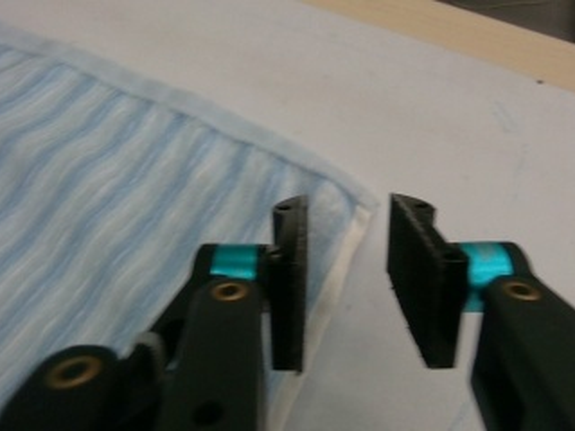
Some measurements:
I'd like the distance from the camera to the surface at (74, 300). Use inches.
Close to 6 inches.
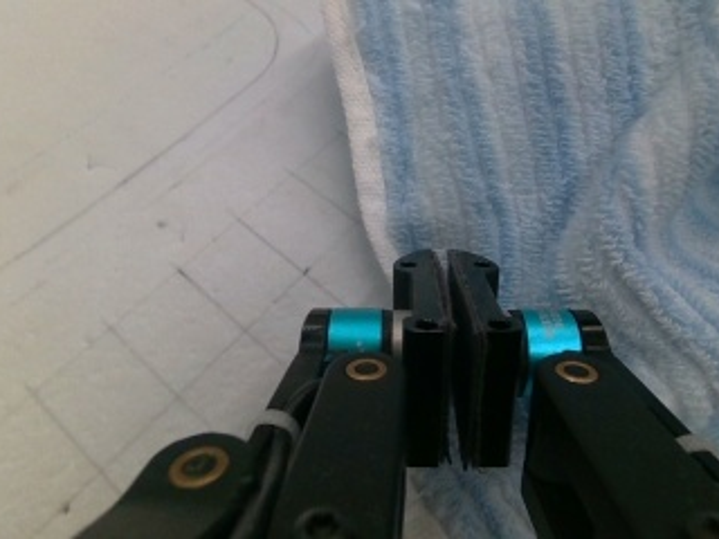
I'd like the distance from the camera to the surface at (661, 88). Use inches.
Close to 3 inches.
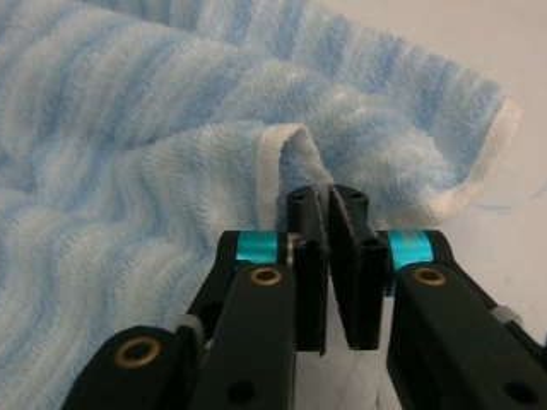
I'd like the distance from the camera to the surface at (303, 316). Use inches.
Close to 3 inches.
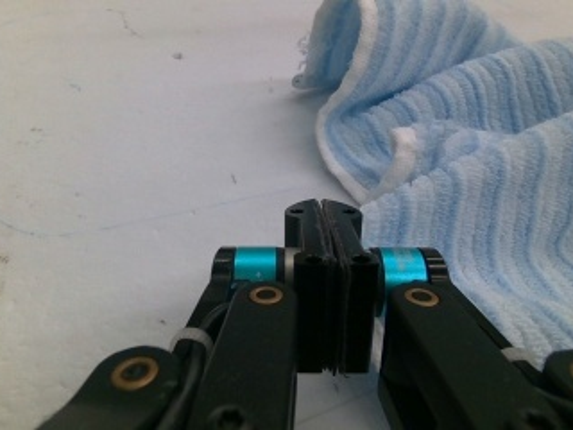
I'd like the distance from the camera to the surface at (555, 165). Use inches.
Close to 6 inches.
